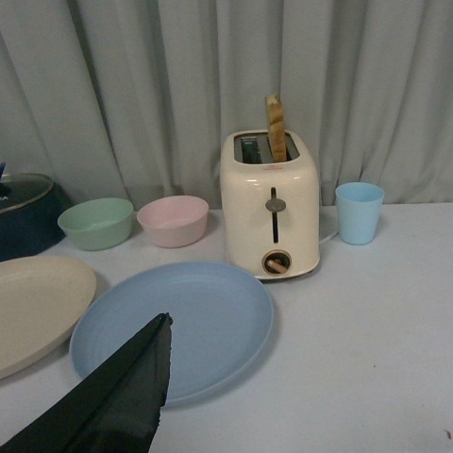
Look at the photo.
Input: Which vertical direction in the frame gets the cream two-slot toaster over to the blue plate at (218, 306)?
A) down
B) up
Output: A) down
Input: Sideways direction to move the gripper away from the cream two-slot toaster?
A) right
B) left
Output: A) right
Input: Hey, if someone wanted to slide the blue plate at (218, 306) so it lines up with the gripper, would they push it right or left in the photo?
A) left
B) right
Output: B) right
